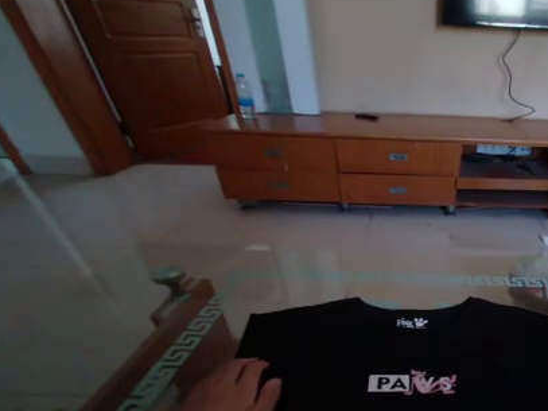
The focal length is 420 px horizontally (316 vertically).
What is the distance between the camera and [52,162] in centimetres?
238.4

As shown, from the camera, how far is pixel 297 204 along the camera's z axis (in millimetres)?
1894

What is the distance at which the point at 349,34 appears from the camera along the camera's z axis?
1.716 meters

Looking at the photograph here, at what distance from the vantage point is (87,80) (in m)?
2.250

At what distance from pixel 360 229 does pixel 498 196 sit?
0.611 meters

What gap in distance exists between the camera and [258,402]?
0.435m

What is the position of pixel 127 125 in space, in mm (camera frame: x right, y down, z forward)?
(-619, -465, 2417)

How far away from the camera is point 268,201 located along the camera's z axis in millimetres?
1915

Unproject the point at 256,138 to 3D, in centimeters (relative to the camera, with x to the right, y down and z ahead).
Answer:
(-4.6, -32.0, 175.0)

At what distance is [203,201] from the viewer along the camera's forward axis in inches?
82.63

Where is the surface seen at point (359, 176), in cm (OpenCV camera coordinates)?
(31.9, -15.2, 164.2)

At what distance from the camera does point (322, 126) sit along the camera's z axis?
1.909 m

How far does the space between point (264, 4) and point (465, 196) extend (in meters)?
1.123

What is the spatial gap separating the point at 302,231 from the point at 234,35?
1.001 m

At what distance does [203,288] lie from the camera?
0.907m
